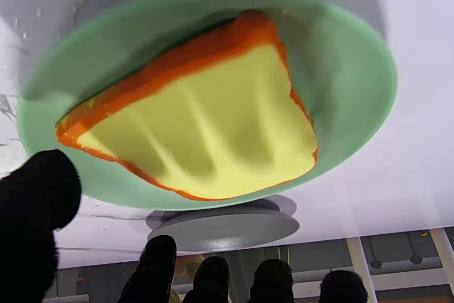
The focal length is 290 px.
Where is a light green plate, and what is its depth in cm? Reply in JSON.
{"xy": [341, 61], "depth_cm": 10.9}
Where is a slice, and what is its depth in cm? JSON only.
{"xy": [202, 124], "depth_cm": 13.5}
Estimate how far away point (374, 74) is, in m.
0.11
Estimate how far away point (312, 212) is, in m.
0.35
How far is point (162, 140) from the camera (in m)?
0.14
